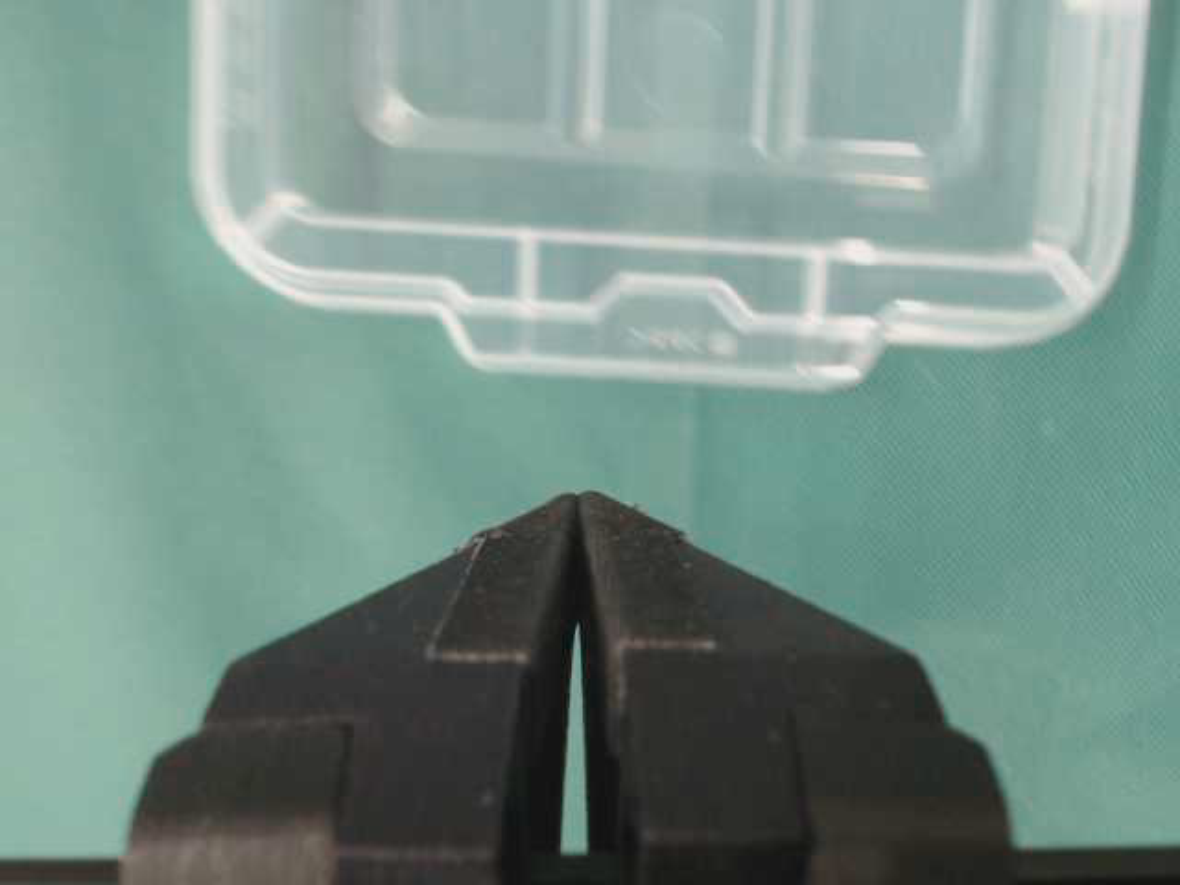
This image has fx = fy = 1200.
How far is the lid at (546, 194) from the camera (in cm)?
26.3
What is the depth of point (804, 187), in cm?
26.3
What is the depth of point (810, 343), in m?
0.267
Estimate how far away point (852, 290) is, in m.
0.265
